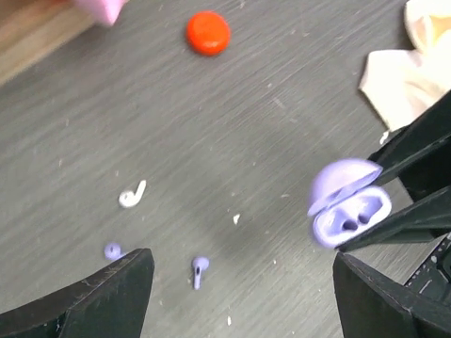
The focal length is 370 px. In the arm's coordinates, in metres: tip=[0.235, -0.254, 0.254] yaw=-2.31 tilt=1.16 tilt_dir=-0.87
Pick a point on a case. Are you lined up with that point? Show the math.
Case: at (349, 207)
Spot straight below the gripper: (177, 289)
Error right in the image: about 0.069 m
Error up in the image: about 0.034 m
Image right, in the arm's axes = (cos(yaw), sin(yaw)) = (cos(-2.31), sin(-2.31)) = (-0.674, -0.739)
Image up, in the arm's axes = (-sin(yaw), cos(yaw)) = (0.739, -0.674)
Move = error right * image right + error up * image up = 0.069 * (-0.674, -0.739) + 0.034 * (0.739, -0.674) = (-0.021, -0.074) m
Target = tip + move = (0.235, -0.254) + (-0.021, -0.074) = (0.214, -0.328) m
Distance to move = sqrt((-0.021)^2 + (-0.074)^2) = 0.077 m
Lined up (within 0.02 m)? 0.077 >= 0.02, so no
